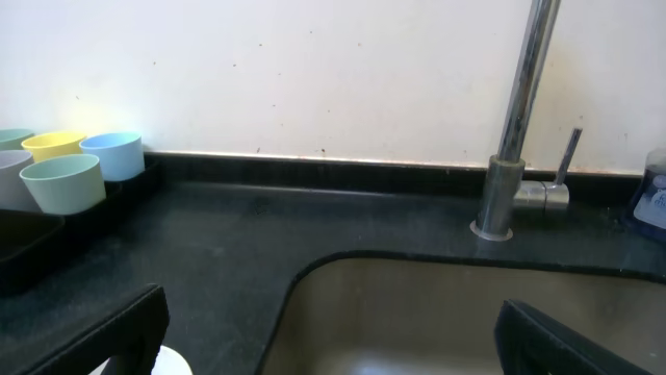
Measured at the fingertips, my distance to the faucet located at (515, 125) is 35 centimeters.
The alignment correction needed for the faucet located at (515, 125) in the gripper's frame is 19 centimeters right and 3 centimeters down.
